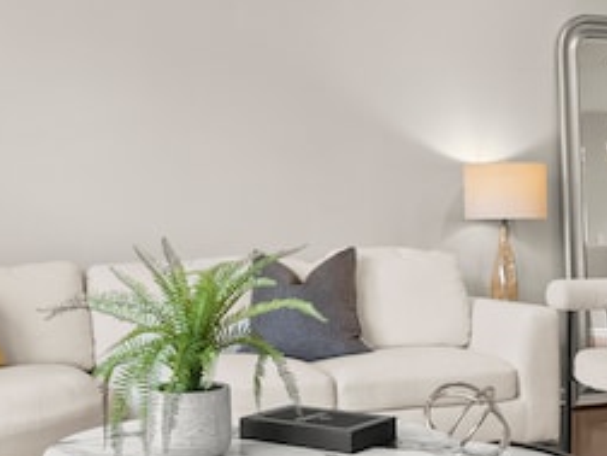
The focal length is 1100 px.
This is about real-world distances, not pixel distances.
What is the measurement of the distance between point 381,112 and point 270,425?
2.87 m

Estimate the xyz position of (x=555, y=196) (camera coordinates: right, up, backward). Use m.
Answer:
(1.30, 0.16, -5.64)

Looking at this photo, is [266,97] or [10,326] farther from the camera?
[266,97]

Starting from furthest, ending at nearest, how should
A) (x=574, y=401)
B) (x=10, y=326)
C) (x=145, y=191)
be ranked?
(x=574, y=401), (x=145, y=191), (x=10, y=326)

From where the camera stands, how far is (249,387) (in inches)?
147

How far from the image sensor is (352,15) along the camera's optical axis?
5.19 m

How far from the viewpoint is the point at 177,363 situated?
2.41 meters

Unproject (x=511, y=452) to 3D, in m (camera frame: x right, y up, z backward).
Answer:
(0.56, -0.60, -2.91)

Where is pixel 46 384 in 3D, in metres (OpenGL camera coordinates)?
(-0.80, -0.49, -3.41)

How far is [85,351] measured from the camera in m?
4.13

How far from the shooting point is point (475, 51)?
17.9 ft

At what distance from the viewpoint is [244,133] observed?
495cm

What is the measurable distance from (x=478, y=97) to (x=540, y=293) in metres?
1.04

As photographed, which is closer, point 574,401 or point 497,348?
point 497,348

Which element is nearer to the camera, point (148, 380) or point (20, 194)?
point (148, 380)

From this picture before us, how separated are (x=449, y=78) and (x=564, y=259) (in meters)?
1.10

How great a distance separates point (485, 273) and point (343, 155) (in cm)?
98

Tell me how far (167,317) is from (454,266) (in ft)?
8.16

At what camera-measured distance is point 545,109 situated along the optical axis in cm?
563

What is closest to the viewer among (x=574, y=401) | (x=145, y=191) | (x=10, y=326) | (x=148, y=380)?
(x=148, y=380)

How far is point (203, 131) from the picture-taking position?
4860 mm

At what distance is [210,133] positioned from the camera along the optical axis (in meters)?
4.88

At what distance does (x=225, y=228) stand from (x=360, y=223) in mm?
688
